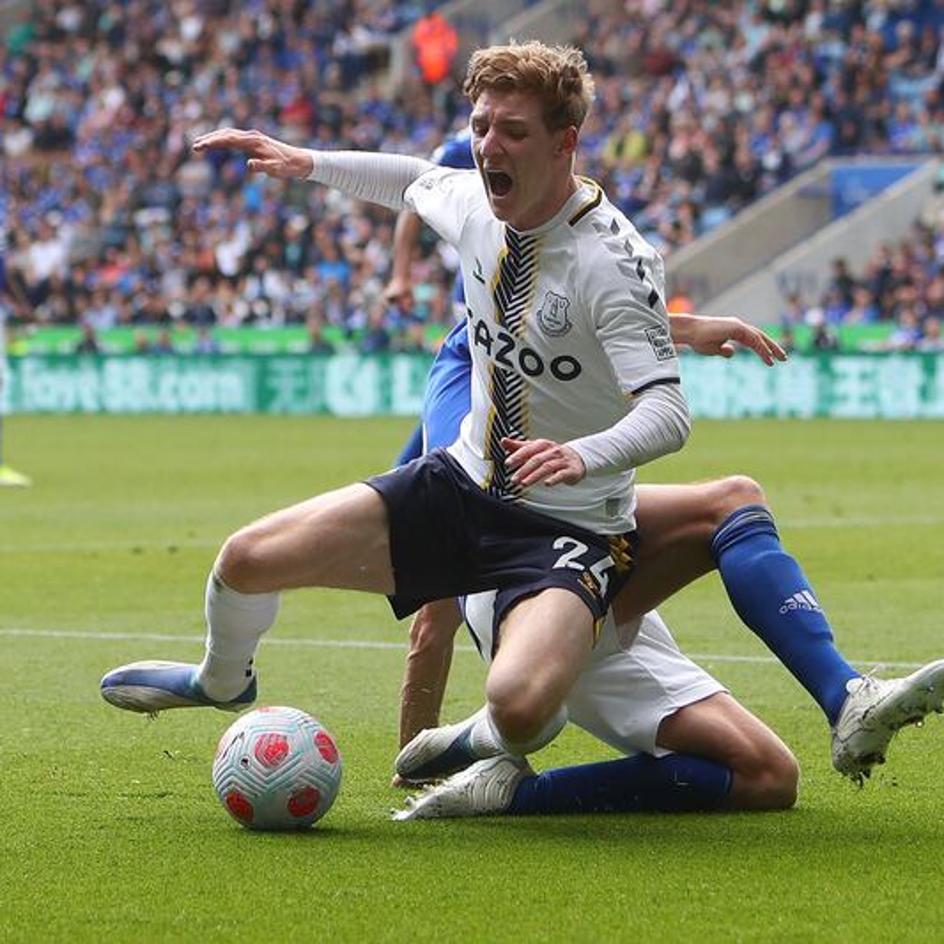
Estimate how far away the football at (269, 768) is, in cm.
1123.4
